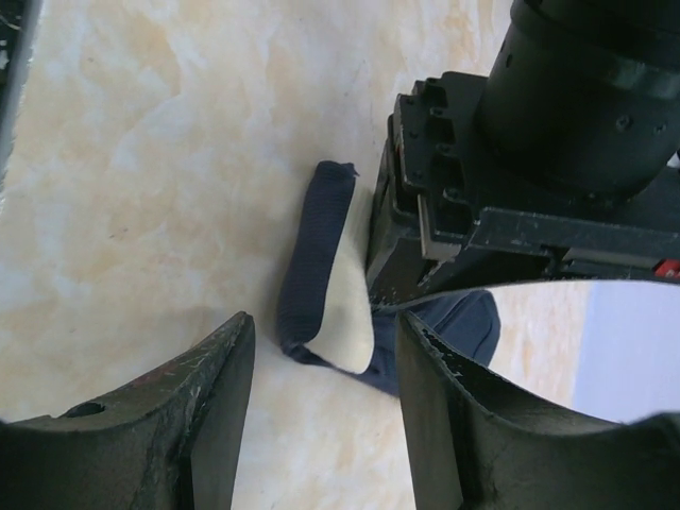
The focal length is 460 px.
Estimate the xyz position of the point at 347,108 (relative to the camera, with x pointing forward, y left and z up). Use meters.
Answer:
(0.211, -0.004, 0.067)

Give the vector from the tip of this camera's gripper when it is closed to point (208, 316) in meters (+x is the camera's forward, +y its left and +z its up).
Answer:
(0.013, 0.042, 0.000)

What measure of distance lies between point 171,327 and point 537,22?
137 millimetres

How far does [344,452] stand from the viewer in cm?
23.2

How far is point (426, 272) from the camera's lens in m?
0.181

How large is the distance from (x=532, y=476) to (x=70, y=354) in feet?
0.407

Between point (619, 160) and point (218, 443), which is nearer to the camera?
point (218, 443)

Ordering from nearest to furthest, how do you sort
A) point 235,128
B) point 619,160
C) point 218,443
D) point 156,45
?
point 218,443
point 619,160
point 156,45
point 235,128

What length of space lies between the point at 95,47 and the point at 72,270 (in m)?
0.062

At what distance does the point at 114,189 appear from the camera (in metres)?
0.133

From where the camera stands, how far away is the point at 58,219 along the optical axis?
122mm

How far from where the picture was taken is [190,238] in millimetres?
154

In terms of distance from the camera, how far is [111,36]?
0.128 meters

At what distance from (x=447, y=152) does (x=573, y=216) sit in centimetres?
3.8

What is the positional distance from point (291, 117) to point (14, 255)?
109 millimetres

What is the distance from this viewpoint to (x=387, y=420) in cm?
26.1

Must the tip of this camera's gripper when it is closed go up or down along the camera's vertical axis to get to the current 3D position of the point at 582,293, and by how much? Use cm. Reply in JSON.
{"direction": "down", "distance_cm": 3.1}

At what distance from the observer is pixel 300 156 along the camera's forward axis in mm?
190

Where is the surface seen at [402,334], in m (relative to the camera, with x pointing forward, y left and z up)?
(0.131, -0.018, -0.023)

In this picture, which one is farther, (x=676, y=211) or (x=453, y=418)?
(x=676, y=211)

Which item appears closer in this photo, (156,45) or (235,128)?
(156,45)

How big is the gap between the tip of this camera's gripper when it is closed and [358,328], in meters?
0.028

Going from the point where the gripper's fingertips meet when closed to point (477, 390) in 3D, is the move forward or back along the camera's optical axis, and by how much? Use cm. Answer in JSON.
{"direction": "back", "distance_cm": 6.4}

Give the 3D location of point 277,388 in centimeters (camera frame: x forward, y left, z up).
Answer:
(19.2, 2.6, -5.6)

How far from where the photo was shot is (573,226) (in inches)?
4.86

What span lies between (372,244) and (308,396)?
7.9 cm

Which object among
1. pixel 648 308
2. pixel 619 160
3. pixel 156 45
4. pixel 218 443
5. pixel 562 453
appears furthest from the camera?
pixel 648 308
